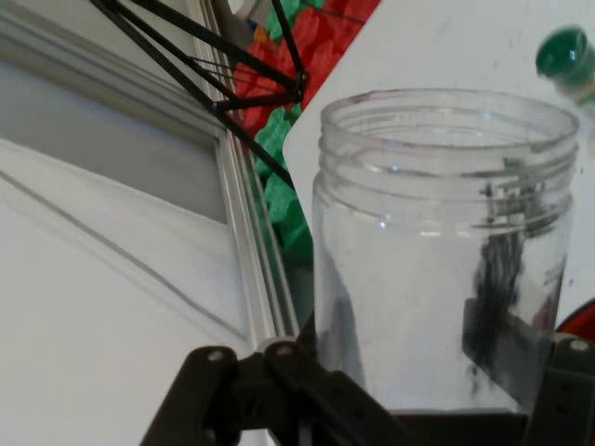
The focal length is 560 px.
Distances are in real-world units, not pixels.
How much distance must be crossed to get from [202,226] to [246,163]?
7.10 inches

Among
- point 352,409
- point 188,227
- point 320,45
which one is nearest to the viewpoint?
point 352,409

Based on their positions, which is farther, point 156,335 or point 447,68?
point 156,335

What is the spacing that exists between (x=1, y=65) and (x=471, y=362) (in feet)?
3.40

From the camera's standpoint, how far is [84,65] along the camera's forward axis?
3.447 ft

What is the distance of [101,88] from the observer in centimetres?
107.8

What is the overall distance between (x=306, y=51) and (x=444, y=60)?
1.559ft

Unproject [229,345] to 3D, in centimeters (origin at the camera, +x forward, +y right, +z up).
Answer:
(81.6, -9.9, -17.6)

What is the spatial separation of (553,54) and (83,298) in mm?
593

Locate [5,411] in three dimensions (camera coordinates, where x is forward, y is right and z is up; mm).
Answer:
(558, -288, -185)

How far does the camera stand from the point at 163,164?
1049mm

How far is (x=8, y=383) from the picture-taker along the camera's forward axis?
58.1 cm

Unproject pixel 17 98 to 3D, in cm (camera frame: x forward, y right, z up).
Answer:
(92.6, -45.7, 20.6)

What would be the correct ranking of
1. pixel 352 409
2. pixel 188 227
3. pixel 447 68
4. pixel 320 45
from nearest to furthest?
pixel 352 409 < pixel 447 68 < pixel 188 227 < pixel 320 45

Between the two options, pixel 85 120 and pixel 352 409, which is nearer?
pixel 352 409

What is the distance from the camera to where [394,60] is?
73.7 cm

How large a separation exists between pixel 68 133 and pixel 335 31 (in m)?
0.52

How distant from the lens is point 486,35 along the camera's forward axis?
0.61 meters

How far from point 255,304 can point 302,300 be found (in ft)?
0.34

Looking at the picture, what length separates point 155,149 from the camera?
1.07 meters

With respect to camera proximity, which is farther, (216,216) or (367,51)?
(216,216)

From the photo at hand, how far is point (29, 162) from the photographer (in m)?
0.83

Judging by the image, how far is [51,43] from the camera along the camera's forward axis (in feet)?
3.32
